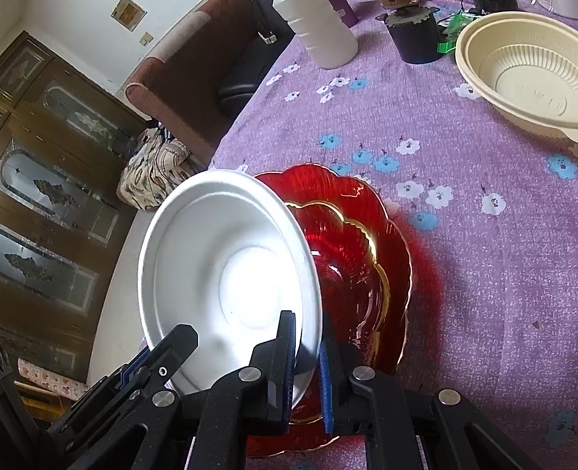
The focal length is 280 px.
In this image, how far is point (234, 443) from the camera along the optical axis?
51mm

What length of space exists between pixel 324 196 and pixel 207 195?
0.272 feet

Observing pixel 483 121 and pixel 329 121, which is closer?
pixel 483 121

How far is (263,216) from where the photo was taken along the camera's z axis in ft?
0.471

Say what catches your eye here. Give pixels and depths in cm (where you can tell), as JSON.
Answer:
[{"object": "red plate", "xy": [359, 266], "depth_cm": 16.7}, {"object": "cream plastic bowl", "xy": [533, 73]}]

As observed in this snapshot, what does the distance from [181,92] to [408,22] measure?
115.6 centimetres

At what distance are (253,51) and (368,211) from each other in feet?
4.779

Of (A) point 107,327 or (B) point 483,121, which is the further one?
(A) point 107,327

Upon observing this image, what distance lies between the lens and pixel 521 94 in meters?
0.155

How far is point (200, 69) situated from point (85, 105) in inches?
84.73

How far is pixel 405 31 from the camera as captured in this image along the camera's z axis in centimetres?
21.6

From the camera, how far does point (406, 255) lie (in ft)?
0.430

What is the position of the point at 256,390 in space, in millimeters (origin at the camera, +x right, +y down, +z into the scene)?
(-10, 45, 73)

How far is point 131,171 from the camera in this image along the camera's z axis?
216.0 cm

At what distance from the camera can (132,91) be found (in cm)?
97.0

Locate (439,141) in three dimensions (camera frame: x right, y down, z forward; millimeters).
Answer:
(119, -76, 194)

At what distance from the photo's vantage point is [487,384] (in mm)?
109

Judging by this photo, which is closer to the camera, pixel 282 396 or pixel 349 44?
pixel 282 396
